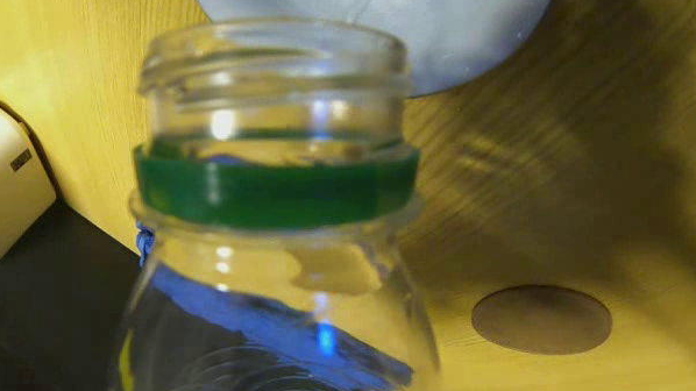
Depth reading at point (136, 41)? ~193 mm.
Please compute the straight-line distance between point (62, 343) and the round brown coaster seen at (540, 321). ~529 mm.
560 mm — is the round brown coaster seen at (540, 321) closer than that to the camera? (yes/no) Yes.
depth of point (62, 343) ~339 mm.
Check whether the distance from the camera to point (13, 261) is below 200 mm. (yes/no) No.
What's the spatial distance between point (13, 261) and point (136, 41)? ~452 mm.
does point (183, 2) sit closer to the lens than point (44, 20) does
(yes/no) Yes.
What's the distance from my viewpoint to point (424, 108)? ~168 mm.
